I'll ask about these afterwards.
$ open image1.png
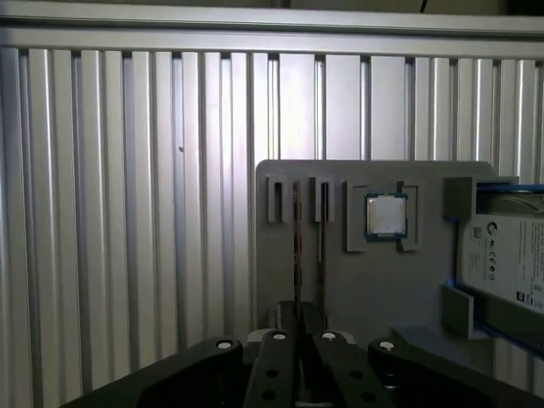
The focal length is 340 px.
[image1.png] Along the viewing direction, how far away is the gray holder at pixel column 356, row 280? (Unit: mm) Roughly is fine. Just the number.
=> 281
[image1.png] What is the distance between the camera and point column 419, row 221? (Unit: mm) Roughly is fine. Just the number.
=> 274
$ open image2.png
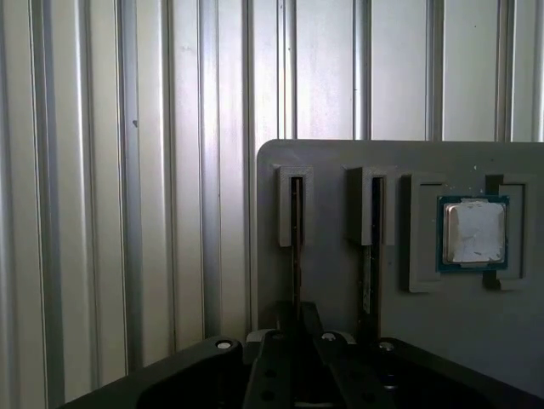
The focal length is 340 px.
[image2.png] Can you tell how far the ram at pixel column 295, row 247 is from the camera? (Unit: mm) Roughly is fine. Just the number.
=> 160
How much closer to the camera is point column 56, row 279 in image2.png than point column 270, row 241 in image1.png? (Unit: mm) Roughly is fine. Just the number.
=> 109
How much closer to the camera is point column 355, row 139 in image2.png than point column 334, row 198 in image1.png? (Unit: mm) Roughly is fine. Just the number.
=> 84
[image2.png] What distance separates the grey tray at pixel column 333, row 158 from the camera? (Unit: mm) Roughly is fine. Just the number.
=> 163
